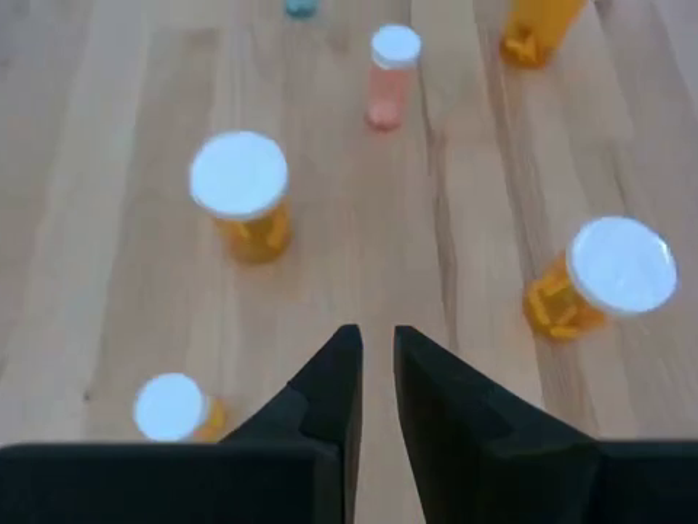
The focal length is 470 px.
[request] If a push sent the pink bottle at (396, 41) sliding toward the small amber bottle at (528, 51), which direction would it head from the camera's viewpoint, right or left?
[reply] right
[request] If this were one lens of a stereo pair, which would show the smaller disparity between left and right images: the small white cap at (621, 262) or the small amber bottle at (528, 51)?
[reply] the small amber bottle
[request] Would a gripper moving from the pink bottle at (396, 41) to the small amber bottle at (528, 51) need to go rightward in the frame?
[reply] yes
[request] A rope from the camera is just long enough to reach the small white cap at (621, 262). Would it reach the small amber bottle at (528, 51) too?
[reply] no
